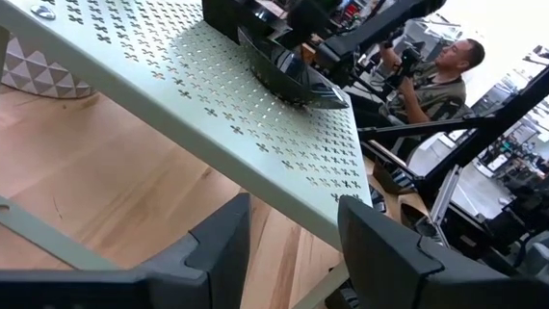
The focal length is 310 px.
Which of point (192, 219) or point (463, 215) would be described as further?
point (463, 215)

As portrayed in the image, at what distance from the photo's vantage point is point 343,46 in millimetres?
690

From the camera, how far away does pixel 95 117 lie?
0.33 metres

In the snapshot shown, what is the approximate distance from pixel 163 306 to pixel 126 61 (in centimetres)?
14.1

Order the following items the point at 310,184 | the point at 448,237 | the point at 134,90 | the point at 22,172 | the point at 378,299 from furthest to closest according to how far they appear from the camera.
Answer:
the point at 448,237 > the point at 22,172 > the point at 310,184 > the point at 134,90 > the point at 378,299

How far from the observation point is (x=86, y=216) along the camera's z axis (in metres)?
0.24

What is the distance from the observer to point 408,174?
0.90m

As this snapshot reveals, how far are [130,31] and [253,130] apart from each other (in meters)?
0.09

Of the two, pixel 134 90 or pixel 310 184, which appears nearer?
pixel 134 90

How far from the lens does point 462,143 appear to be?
75.4cm

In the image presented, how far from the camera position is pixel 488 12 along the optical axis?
3.77 metres

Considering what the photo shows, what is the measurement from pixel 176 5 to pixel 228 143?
0.599ft

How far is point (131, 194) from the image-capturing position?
27.9 centimetres

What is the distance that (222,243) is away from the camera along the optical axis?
0.224ft

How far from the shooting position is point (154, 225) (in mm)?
269

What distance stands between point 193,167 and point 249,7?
0.591 ft

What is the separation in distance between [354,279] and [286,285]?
0.23 meters

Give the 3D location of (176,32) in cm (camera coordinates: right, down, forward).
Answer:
(-6.7, -8.4, 21.3)

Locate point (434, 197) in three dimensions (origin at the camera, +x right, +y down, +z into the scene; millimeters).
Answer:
(427, 116, 829)

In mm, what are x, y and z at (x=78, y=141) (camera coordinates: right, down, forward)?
(-186, -13, 292)

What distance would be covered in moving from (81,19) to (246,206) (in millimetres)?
134

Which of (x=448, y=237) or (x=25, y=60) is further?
(x=448, y=237)

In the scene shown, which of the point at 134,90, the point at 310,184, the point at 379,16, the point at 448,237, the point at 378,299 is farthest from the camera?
the point at 448,237
